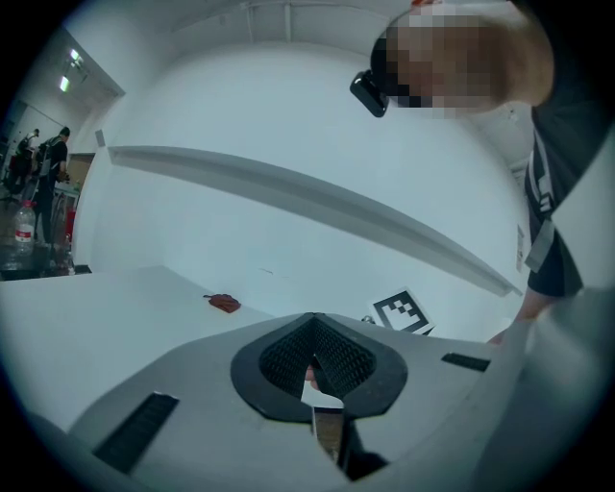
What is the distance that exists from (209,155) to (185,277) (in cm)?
69.6

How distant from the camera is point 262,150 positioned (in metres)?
0.576

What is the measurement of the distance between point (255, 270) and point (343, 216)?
1.761ft

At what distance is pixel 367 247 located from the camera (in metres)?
0.741

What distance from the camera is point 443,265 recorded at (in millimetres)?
773

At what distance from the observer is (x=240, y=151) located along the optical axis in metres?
0.571

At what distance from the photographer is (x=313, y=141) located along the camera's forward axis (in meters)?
0.581

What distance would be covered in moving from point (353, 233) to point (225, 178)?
769 millimetres

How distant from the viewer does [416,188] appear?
58.5 cm

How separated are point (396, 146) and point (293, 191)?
577mm

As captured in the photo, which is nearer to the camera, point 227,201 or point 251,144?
point 251,144

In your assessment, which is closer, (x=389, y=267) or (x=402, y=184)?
(x=402, y=184)

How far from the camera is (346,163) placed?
58.1 centimetres

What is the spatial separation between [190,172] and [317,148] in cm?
77.4

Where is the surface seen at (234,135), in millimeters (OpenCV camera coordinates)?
(-364, -536, 571)

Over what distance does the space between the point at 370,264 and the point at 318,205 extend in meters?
0.421

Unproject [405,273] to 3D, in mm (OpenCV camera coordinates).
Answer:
(567, 170, 756)

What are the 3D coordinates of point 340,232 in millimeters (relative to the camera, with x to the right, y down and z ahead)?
(164, -64, 735)

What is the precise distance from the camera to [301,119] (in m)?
0.583

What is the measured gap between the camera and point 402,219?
0.656 m

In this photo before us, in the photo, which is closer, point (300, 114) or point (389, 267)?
point (300, 114)
